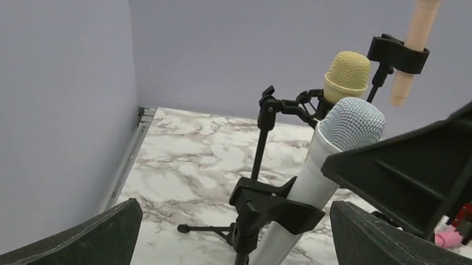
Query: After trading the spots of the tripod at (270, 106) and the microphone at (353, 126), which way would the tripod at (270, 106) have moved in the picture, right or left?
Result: right
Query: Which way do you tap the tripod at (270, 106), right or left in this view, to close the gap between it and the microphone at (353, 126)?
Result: right
